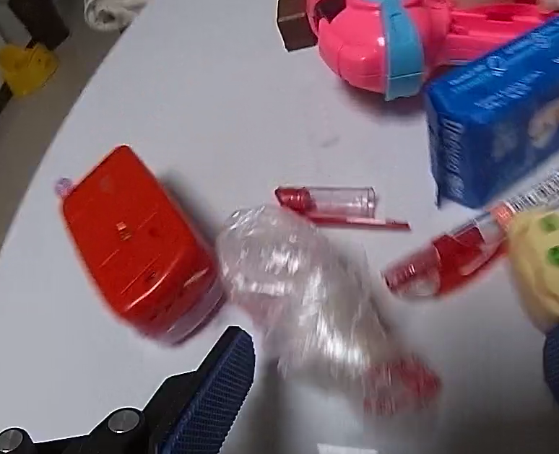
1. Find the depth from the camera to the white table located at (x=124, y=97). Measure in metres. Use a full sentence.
From the viewpoint of this photo, the white table located at (x=124, y=97) is 0.247 m away.
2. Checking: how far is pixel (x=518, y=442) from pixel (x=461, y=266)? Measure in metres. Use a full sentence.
Pixel (x=461, y=266) lies at a distance from pixel (x=518, y=442) of about 0.055 m.
